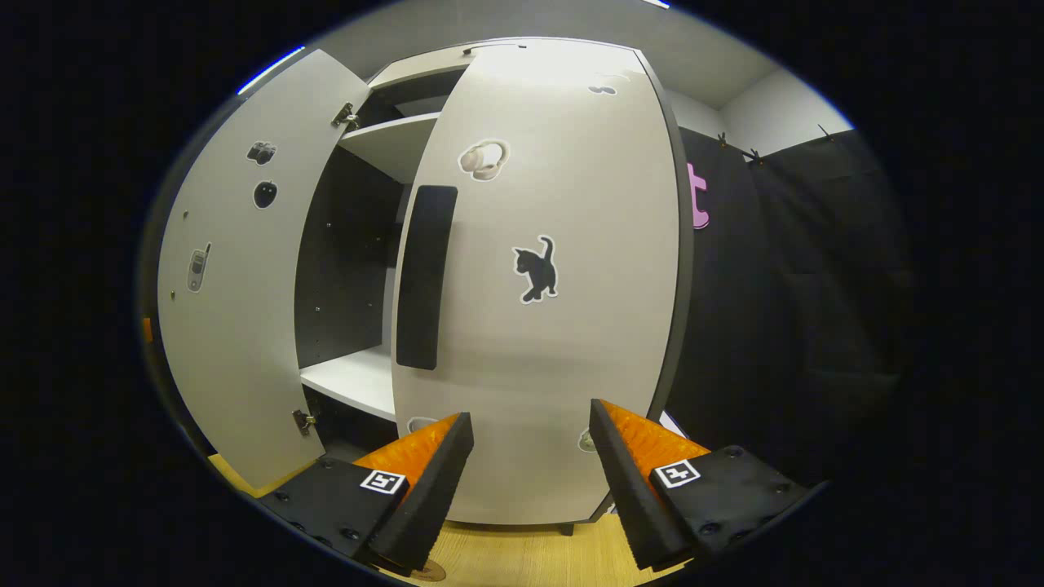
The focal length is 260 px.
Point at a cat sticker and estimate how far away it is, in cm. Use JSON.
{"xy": [534, 266], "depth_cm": 18.9}
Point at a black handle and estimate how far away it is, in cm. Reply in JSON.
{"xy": [422, 239], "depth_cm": 15.0}
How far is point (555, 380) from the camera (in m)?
0.196
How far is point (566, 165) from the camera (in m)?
0.187
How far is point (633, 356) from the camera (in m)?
0.197
